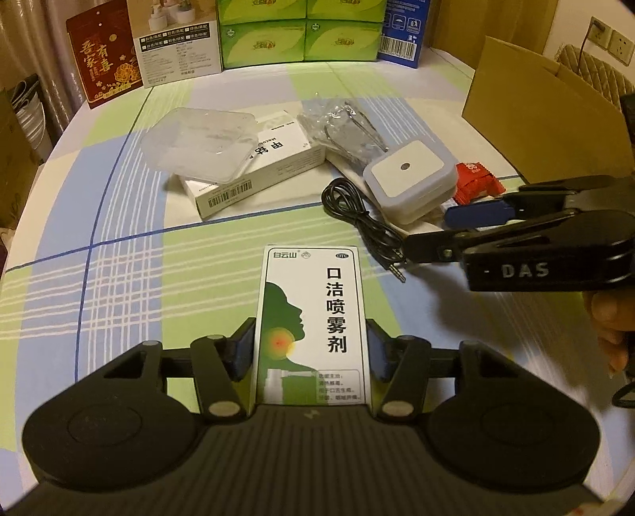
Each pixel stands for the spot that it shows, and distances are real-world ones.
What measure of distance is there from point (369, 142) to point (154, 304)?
0.205m

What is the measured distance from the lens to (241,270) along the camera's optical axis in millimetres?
191

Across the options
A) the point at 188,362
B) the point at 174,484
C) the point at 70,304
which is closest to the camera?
the point at 174,484

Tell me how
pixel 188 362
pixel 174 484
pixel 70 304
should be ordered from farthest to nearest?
pixel 70 304 → pixel 188 362 → pixel 174 484

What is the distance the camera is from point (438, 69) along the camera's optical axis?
444 millimetres

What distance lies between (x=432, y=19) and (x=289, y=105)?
508 millimetres

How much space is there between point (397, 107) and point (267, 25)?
22.3 cm

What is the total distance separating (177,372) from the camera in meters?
0.087

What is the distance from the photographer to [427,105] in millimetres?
344

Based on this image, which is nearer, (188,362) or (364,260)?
(188,362)

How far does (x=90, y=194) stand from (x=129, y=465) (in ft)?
0.913

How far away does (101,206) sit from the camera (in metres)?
0.216

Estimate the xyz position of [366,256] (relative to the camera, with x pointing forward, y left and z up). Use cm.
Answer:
(20.3, -3.7, -0.3)

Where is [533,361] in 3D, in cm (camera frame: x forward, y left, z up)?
(15.9, -15.9, -7.9)

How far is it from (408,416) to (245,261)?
157mm

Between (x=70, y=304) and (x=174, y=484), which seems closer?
(x=174, y=484)

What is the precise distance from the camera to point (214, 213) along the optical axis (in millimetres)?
218

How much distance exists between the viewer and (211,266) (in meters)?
0.192

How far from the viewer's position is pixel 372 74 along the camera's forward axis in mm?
388

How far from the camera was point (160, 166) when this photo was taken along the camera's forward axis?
0.197 metres

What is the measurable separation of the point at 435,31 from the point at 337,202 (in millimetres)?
636

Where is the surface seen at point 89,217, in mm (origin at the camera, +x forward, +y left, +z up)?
(208, 202, 31)

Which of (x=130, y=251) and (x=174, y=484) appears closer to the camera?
(x=174, y=484)
